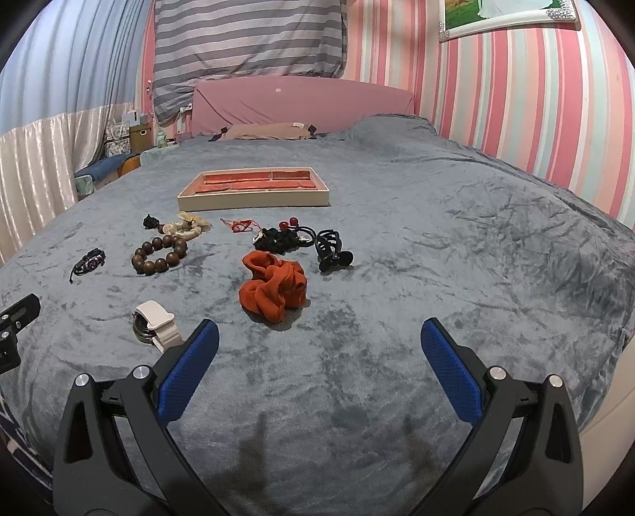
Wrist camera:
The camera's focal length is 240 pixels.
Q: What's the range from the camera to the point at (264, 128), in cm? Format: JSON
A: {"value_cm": 172.0}
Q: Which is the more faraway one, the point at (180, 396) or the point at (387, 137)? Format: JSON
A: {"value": "point at (387, 137)"}
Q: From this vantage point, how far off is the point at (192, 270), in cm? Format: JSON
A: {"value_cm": 29.8}
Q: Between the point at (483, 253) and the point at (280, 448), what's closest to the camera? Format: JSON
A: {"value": "point at (280, 448)"}
